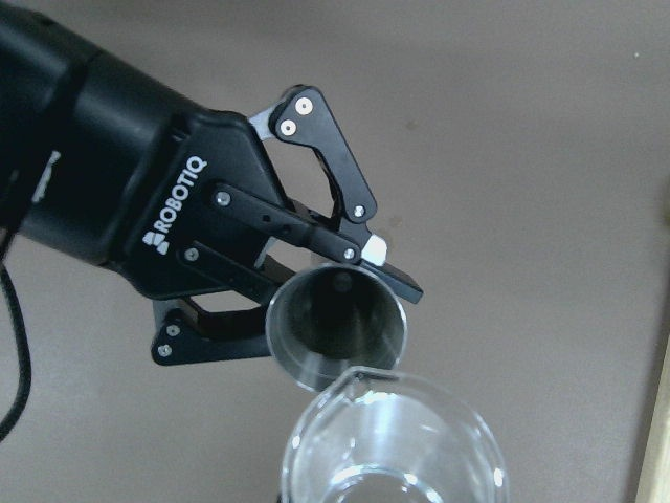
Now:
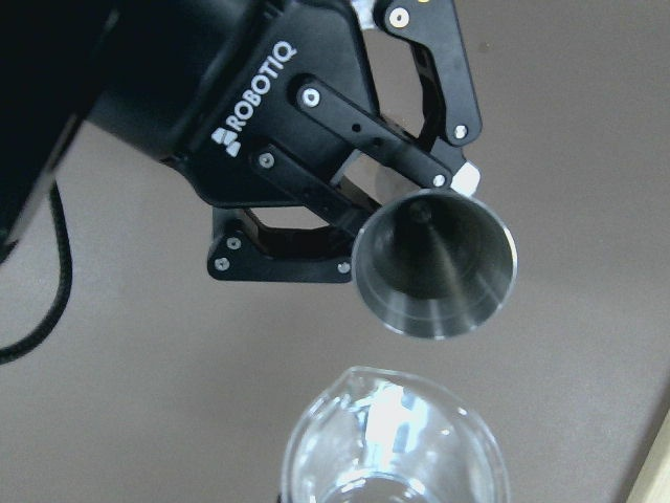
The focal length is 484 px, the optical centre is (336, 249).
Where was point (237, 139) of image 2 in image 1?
[165, 240]
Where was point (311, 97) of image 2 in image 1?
[223, 199]
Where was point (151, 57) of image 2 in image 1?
[81, 183]
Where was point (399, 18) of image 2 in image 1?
[288, 128]
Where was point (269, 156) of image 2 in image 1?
[194, 250]
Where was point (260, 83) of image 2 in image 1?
[179, 191]
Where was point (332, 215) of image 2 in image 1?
[257, 294]
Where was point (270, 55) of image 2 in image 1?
[185, 168]
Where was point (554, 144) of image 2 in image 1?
[488, 201]
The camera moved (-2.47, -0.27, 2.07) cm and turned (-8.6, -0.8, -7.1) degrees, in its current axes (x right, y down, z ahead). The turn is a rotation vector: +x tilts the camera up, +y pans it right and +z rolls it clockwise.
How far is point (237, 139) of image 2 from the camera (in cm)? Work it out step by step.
In image 1: (165, 240)
Lens distortion: small
Corrected for the turn = (165, 240) rotated by (8.6, 0.8, 7.1) degrees = (177, 146)
Disparity in x = 177 - 237 = -60 px
Pixels from centre = 177 - 336 = -159 px
Depth = (focal length * move right - pixels from centre * move ahead) / disparity = (484 * (-2.47) - (-159) * 2.07) / (-60) = (-1195.48 - (-329.13)) / (-60) = -866.35 / (-60) = 14.4 cm
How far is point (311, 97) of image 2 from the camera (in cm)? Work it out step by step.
In image 1: (223, 199)
Lens distortion: small
Corrected for the turn = (223, 199) rotated by (8.6, 0.8, 7.1) degrees = (239, 111)
Disparity in x = 239 - 311 = -72 px
Pixels from centre = 239 - 336 = -97 px
Depth = (focal length * move right - pixels from centre * move ahead) / disparity = (484 * (-2.47) - (-97) * 2.07) / (-72) = (-1195.48 - (-200.79)) / (-72) = -994.69 / (-72) = 13.8 cm
